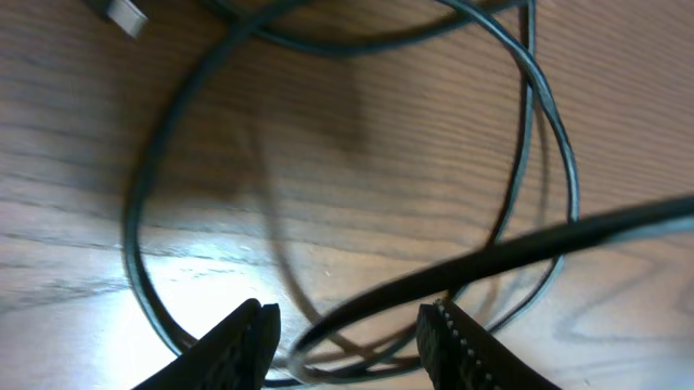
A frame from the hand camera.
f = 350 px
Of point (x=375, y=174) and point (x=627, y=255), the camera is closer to point (x=375, y=174).
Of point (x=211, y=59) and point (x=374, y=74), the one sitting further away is point (x=374, y=74).
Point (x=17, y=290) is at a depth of 10.5 cm.
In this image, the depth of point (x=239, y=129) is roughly 11.9 cm.
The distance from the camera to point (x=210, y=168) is 11.8 cm.
